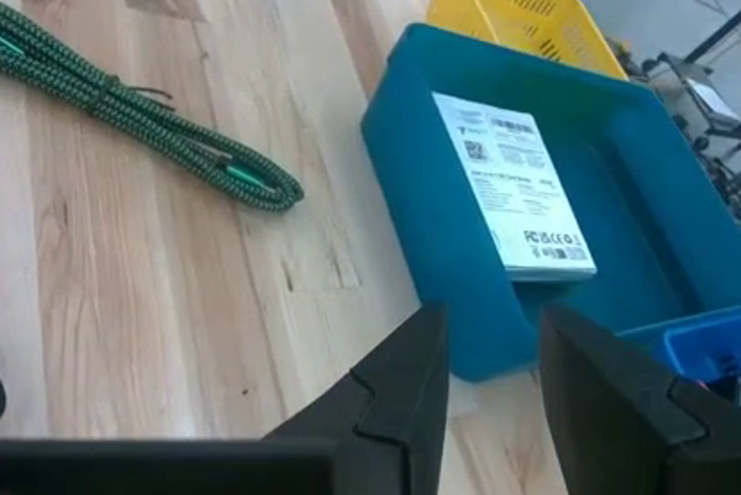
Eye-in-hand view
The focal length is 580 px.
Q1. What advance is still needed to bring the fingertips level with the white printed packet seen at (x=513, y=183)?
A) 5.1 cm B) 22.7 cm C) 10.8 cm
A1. B) 22.7 cm

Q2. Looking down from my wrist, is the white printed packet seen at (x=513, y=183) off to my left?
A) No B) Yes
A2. A) No

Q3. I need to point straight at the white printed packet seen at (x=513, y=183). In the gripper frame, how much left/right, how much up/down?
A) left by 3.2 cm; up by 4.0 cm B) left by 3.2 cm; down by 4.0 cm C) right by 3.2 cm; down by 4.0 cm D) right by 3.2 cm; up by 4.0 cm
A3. C) right by 3.2 cm; down by 4.0 cm

